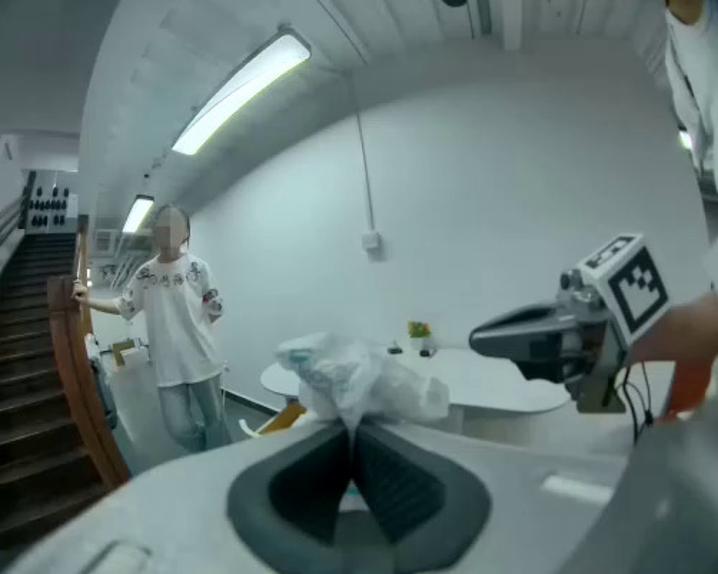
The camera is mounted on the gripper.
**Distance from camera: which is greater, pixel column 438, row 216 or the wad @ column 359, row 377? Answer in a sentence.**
Pixel column 438, row 216 is deeper.

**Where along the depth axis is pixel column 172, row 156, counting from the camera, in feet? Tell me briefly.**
Roughly 4.9 feet from the viewpoint.

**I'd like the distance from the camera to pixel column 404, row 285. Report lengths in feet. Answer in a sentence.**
Its depth is about 3.5 feet.

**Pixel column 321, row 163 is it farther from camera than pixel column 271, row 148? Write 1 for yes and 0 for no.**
0

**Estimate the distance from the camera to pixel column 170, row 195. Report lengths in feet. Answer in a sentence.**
It's roughly 6.9 feet from the lens.

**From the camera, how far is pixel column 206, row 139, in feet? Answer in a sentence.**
I'd say 3.7 feet.

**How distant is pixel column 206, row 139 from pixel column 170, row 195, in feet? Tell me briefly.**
About 5.4 feet, straight-line.

